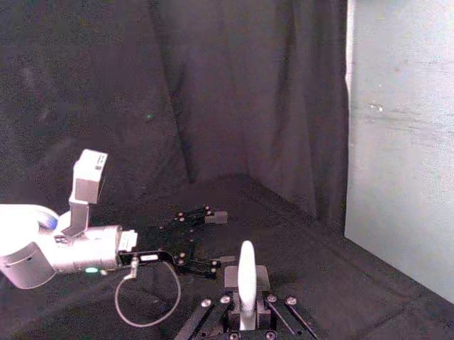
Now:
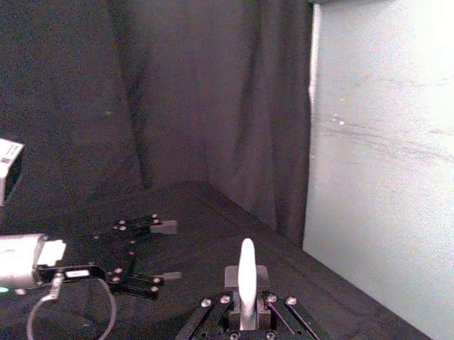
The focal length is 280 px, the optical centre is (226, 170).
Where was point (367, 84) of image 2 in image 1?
[406, 69]
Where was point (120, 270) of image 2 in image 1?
[184, 254]
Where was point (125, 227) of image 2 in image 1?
[183, 218]
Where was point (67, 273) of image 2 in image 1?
[141, 257]
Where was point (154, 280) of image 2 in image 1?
[213, 262]
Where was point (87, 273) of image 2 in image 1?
[156, 257]
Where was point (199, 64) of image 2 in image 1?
[235, 62]
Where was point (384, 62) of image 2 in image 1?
[425, 45]
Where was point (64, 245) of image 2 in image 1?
[136, 234]
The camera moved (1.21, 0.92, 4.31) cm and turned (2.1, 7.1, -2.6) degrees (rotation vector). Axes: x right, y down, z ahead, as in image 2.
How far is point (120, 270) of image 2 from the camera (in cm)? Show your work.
Match in image 1: (184, 254)
Lens distortion: small
With the camera's turn undone = (184, 254) rotated by (-2.1, -7.1, 2.6) degrees = (143, 265)
Parallax in x = 143 − 120 = 23 px
Pixels from centre = 143 − 226 = -83 px
Depth = (focal length × move right − pixels from centre × move ahead) ÷ parallax = (280 × 1.21 − (-83) × 4.31) ÷ 23 = (338.8 − (-357.73)) ÷ 23 = 696.53 ÷ 23 = 30.3 cm
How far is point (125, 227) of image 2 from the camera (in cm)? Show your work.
Match in image 1: (183, 218)
Lens distortion: small
With the camera's turn undone = (183, 218) rotated by (-2.1, -7.1, 2.6) degrees = (144, 227)
Parallax in x = 144 − 125 = 19 px
Pixels from centre = 144 − 226 = -82 px
Depth = (focal length × move right − pixels from centre × move ahead) ÷ parallax = (280 × 1.21 − (-82) × 4.31) ÷ 19 = (338.8 − (-353.42)) ÷ 19 = 692.22 ÷ 19 = 36.4 cm
